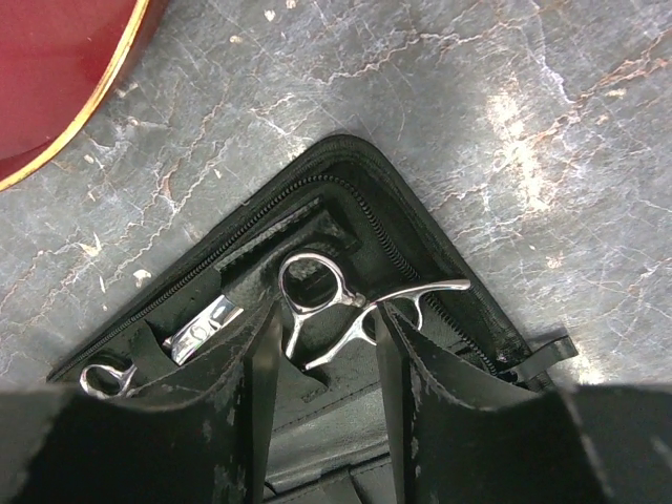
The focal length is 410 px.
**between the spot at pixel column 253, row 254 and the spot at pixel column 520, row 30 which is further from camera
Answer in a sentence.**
That's the spot at pixel column 253, row 254.

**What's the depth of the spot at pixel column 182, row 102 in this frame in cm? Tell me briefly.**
Maybe 14.0 cm.

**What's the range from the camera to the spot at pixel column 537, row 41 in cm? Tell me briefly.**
11.2 cm, roughly.

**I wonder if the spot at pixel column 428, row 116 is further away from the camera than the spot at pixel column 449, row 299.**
no

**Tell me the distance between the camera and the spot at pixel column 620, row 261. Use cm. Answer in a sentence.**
Its depth is about 13.5 cm.

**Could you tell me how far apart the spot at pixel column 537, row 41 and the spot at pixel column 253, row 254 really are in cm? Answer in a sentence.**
I get 11.1 cm.

